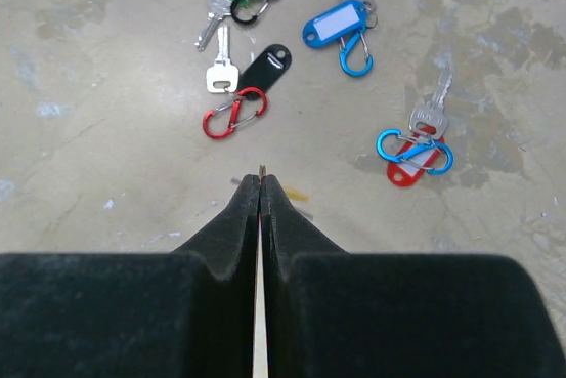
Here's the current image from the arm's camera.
True or false: from the camera, it is false that the blue clip located at (x=345, y=48) is left of the red clip located at (x=236, y=103)?
A) false B) true
B
Suppose something hits the red clip located at (x=236, y=103) on the side next to the blue clip located at (x=345, y=48). Does the red clip located at (x=236, y=103) move left or right in the image?
A) left B) right
A
